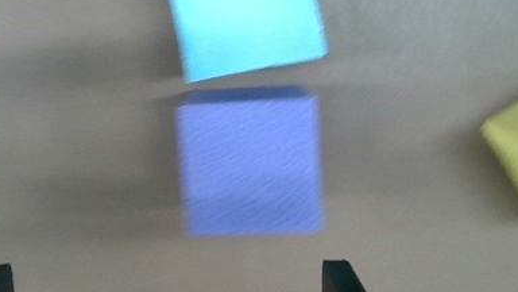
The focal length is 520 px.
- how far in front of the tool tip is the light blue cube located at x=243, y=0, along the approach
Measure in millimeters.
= 72
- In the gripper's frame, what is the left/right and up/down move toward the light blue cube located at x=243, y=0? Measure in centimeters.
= right: 3 / up: 9
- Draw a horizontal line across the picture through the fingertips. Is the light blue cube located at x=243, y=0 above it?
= yep
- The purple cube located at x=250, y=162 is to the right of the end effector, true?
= yep
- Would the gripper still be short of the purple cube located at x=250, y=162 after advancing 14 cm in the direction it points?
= nope
